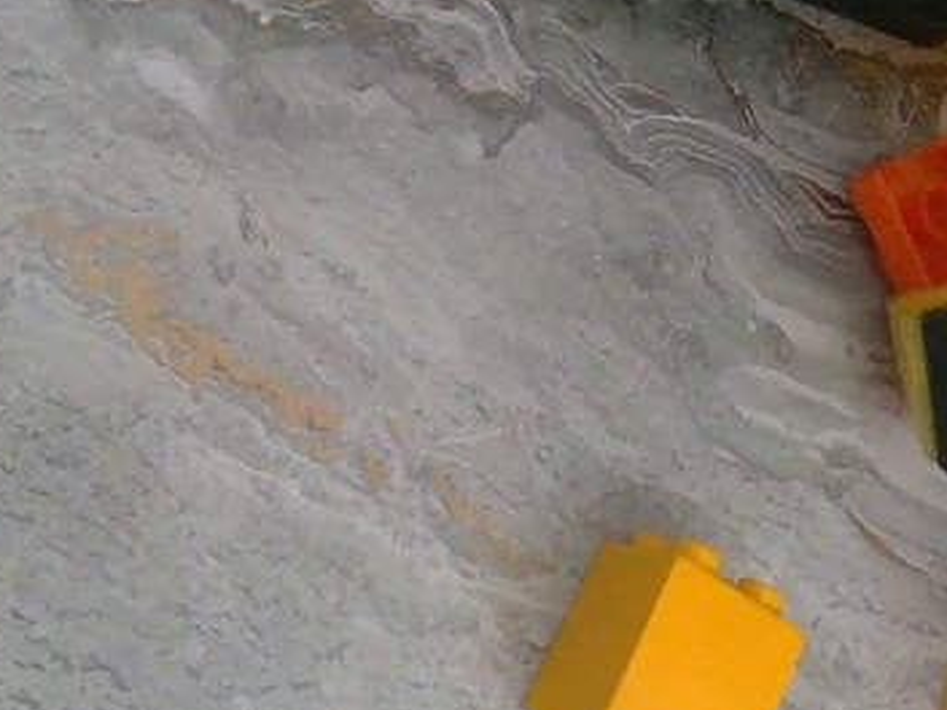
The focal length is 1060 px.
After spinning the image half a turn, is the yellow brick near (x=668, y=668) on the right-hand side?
No

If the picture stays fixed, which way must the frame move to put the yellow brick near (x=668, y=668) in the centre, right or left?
Right

